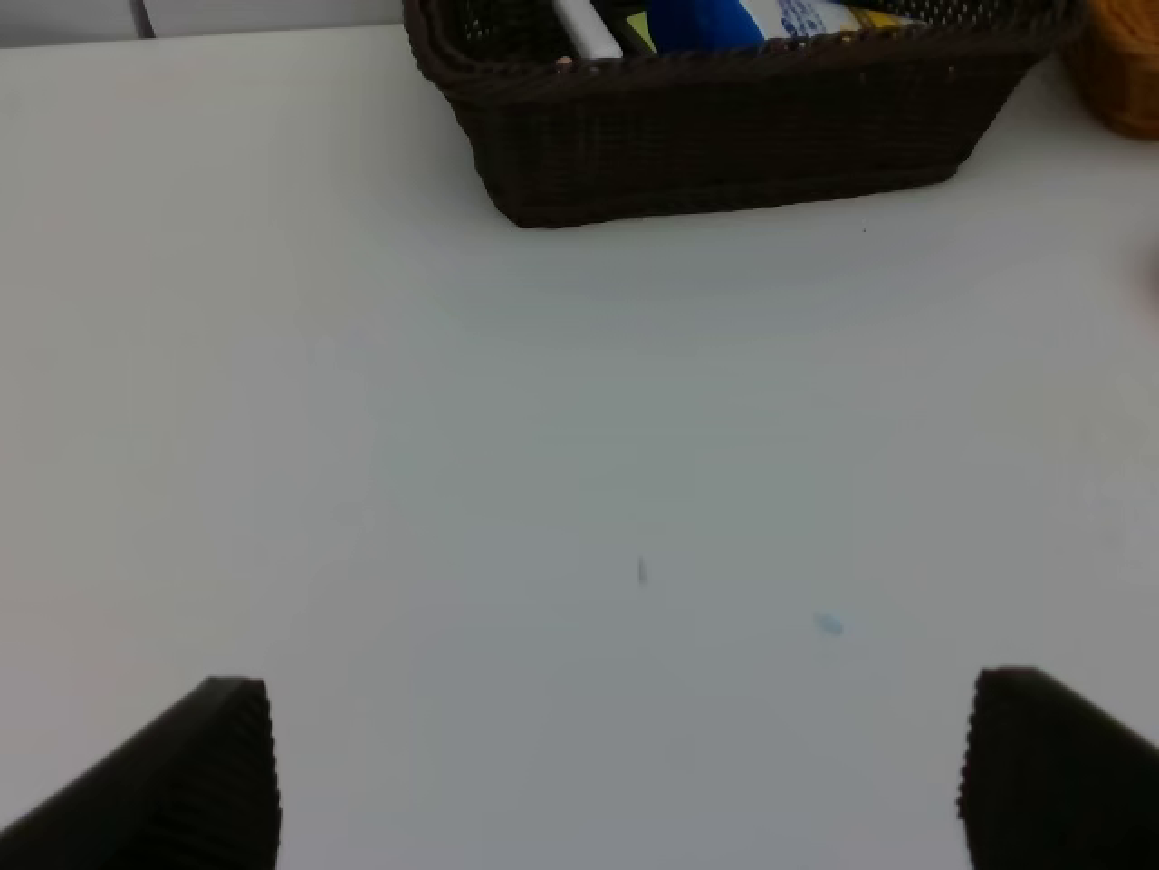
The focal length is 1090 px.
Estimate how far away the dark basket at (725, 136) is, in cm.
51.4
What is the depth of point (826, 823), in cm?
37.7
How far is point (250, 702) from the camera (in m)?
0.115
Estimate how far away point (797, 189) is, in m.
0.547
